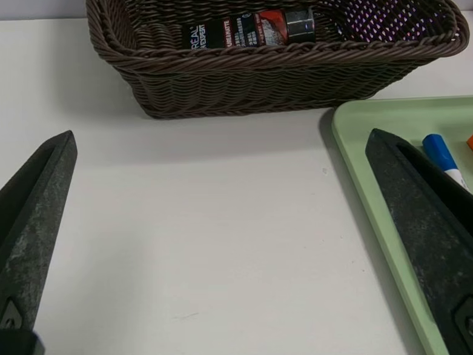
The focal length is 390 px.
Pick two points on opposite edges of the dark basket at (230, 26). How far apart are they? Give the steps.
Physical size ≈ 28.8 cm
Endpoints: (89, 26), (467, 26)
Apparent size = 467 - 89 = 378 px
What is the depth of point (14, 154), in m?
0.331
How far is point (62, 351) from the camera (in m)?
0.244
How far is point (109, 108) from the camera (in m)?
0.367
